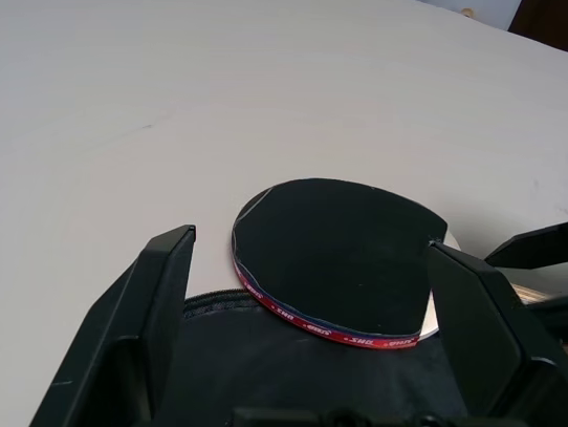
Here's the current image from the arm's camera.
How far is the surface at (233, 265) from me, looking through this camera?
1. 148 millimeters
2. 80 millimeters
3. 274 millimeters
3
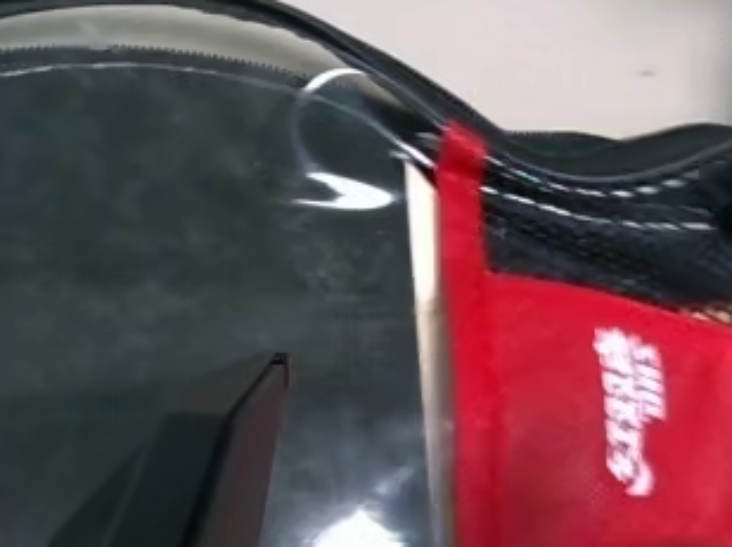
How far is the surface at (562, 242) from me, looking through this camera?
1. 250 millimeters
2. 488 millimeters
1
